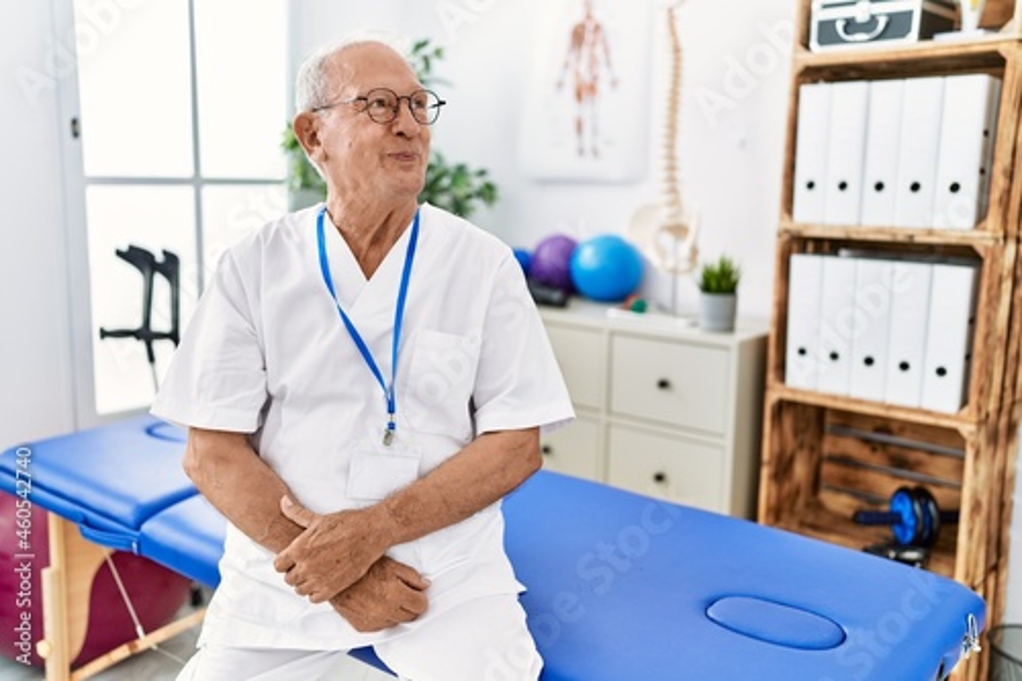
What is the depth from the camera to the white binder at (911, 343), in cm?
218.9
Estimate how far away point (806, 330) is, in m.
2.34
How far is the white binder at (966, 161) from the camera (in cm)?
205.1
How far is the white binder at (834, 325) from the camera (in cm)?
229.1
